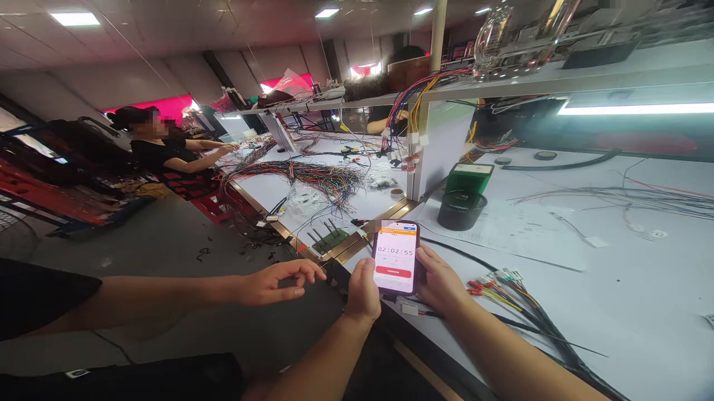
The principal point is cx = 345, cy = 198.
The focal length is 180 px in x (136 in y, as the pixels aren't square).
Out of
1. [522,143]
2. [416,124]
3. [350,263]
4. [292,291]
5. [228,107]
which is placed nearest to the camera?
[292,291]

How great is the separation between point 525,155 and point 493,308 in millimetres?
712

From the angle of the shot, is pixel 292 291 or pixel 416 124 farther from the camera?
pixel 416 124

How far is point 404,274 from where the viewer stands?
31.4cm

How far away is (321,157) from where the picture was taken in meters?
1.014

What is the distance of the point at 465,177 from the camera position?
423 mm

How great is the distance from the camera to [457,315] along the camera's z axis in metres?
0.251

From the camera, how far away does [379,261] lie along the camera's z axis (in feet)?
1.087

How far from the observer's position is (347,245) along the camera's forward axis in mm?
456

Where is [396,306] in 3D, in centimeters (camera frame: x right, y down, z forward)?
(9.3, 25.9, 31.9)

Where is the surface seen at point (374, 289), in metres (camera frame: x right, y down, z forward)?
(0.049, 0.197, 0.289)

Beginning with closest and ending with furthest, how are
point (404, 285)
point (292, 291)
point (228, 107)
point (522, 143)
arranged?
point (292, 291) → point (404, 285) → point (522, 143) → point (228, 107)

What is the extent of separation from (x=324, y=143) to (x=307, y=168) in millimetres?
479

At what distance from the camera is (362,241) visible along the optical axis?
45.9 cm

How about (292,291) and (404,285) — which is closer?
(292,291)

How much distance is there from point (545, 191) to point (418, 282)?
0.513m

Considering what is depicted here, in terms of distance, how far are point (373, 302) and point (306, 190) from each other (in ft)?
1.615

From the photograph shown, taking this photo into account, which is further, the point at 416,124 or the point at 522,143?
the point at 522,143

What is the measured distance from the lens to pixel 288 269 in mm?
278

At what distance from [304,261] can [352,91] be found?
48.7 cm

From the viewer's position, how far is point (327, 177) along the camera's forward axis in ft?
2.445

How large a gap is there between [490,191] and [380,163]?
1.391ft

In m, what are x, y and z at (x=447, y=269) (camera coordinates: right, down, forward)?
(0.164, 0.150, 0.282)
